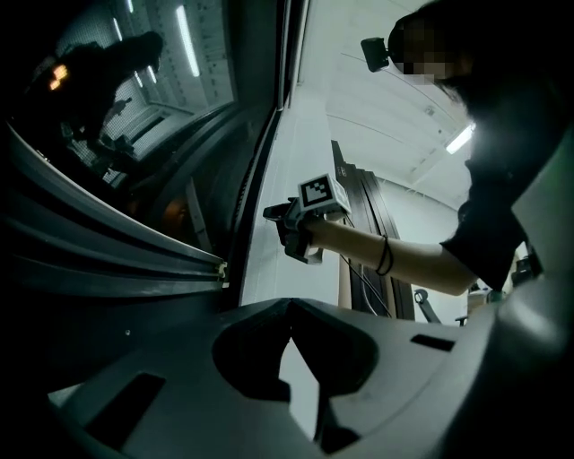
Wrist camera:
For this image, is the surface at (x=283, y=276) less than 140 millimeters away from the camera?
no
Need depth of the surface at (x=334, y=193) from the camera. I need it in millimetres. Digits only.
212
Let me know the depth of the surface at (x=401, y=192). I need it in millimetres. Digits only.
2012
What's the camera depth reading for the surface at (x=328, y=221)? I need it in millimetres. Digits only.
229
